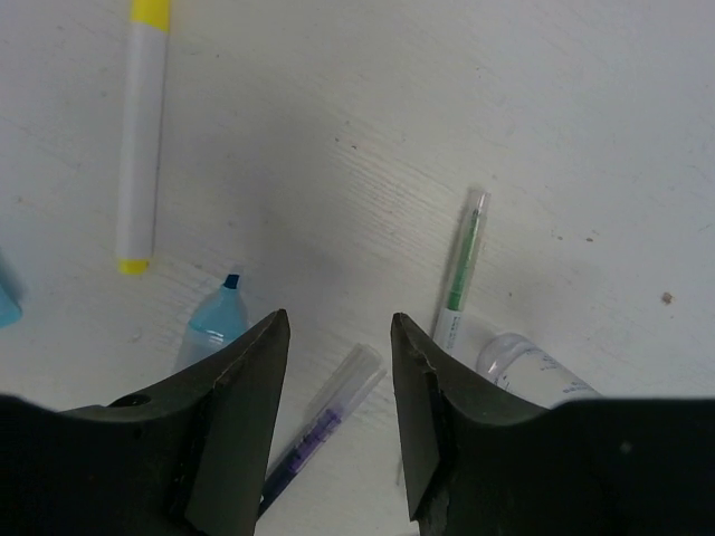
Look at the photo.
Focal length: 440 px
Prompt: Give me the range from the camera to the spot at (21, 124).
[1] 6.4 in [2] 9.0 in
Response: 1

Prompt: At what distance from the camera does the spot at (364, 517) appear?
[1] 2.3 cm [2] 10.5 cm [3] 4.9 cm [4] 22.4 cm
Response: 4

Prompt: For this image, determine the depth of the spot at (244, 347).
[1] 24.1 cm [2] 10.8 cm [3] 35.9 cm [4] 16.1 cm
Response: 2

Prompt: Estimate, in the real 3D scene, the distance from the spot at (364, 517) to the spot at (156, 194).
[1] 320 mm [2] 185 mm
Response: 2

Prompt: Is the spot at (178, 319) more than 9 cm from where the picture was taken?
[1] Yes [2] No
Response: 1

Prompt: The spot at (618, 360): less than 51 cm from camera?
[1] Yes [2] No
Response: 1

